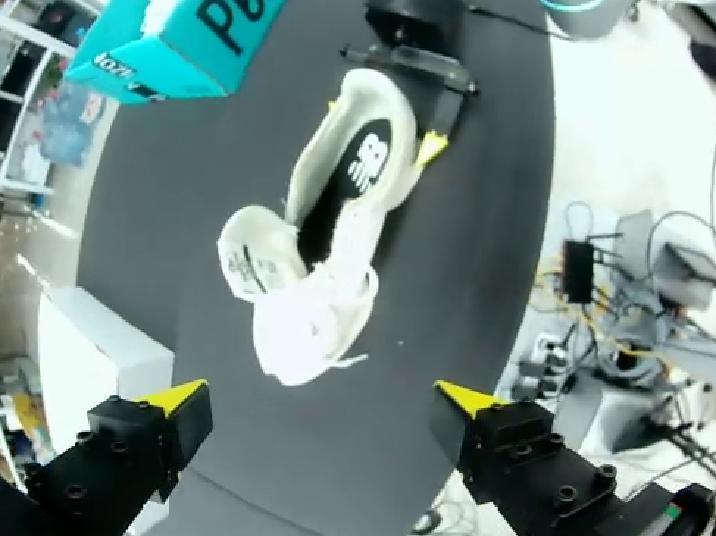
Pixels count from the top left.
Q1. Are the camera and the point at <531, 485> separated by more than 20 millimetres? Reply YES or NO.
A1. YES

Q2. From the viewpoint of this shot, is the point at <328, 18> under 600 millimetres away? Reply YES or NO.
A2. YES

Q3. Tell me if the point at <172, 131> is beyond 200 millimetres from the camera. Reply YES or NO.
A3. YES

